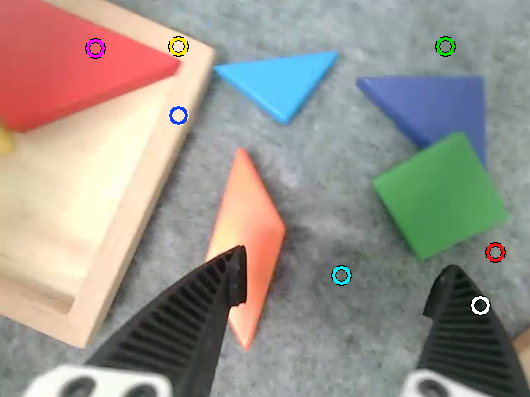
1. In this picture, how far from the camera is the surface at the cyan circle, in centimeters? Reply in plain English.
From the lens, the surface at the cyan circle is about 14.9 centimeters away.
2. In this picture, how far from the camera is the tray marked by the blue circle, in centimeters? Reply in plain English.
In camera coordinates, the tray marked by the blue circle has a depth of 14.0 centimeters.
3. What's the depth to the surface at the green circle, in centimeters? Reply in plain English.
From where the picture was taken, the surface at the green circle is about 15.5 centimeters away.
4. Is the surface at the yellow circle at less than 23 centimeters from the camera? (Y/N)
Y.
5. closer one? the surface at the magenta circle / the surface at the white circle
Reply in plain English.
Looking at the surface at the magenta circle and the surface at the white circle, what sits nearer the lens is the surface at the white circle.
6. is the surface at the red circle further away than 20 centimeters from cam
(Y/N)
N.
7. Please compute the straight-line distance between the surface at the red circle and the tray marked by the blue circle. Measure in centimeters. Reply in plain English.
Measured in 3D, the distance from the surface at the red circle to the tray marked by the blue circle is 13.6 centimeters.
